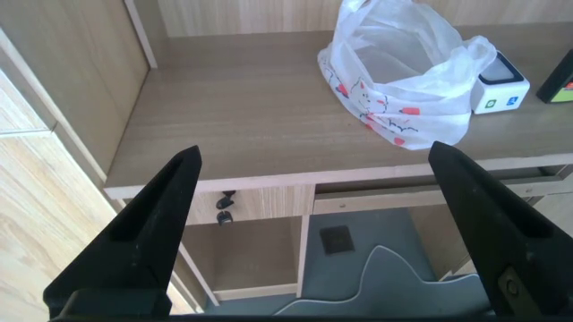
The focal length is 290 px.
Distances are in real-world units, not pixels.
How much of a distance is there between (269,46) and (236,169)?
38.4 cm

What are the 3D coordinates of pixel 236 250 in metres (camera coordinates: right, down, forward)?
(-0.164, 0.256, 0.983)

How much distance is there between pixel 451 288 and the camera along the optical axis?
104.1 cm

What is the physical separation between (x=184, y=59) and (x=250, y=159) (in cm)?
34.4

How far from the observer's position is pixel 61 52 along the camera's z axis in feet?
1.156

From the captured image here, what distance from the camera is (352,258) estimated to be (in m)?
1.102

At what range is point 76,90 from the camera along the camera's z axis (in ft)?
1.246

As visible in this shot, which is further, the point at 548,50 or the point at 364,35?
the point at 548,50

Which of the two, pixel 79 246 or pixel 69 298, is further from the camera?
pixel 79 246

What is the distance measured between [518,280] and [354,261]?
3.531 ft

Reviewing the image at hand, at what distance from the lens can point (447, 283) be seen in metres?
1.051

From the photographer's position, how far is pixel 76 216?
18.54 inches

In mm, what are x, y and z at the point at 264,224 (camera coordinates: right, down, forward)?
(-76, 177, 1041)

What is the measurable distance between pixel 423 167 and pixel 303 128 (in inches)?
8.15

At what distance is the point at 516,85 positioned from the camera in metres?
0.515

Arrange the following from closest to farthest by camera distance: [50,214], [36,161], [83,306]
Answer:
[83,306]
[36,161]
[50,214]

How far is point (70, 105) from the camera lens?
0.366 meters

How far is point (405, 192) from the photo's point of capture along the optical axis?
1.809ft

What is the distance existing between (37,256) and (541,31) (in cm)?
131.2

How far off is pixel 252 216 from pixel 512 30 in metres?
0.865

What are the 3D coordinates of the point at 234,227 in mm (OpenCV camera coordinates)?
(-182, 188, 1032)

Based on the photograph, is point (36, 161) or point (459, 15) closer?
point (36, 161)

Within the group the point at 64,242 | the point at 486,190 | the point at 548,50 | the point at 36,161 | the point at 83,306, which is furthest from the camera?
the point at 548,50
